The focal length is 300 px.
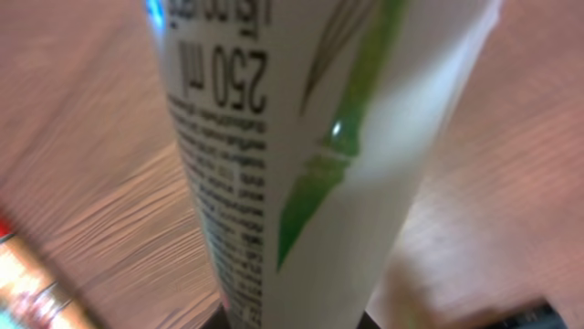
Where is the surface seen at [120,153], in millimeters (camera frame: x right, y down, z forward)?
(-187, -10, 326)

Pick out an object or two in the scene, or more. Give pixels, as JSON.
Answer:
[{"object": "tube", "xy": [301, 156]}]

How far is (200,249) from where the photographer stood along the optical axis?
0.351m

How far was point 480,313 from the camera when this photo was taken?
1.097 feet

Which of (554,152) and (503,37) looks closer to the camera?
(503,37)

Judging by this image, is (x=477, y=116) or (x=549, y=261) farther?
(x=549, y=261)

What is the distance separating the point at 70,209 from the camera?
1.159 feet

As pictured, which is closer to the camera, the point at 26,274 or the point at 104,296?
the point at 26,274

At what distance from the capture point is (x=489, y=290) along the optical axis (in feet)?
1.067

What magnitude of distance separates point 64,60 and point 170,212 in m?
0.192

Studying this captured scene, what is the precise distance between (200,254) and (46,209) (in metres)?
0.197

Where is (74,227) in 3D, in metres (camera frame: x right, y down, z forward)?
(-0.264, 0.078, 0.360)

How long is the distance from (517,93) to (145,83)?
35.8 centimetres

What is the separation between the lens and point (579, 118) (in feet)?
0.881

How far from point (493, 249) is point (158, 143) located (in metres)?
0.375

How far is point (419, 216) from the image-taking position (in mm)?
311

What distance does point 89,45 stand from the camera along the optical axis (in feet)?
0.970

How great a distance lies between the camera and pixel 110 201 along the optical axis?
0.345 metres
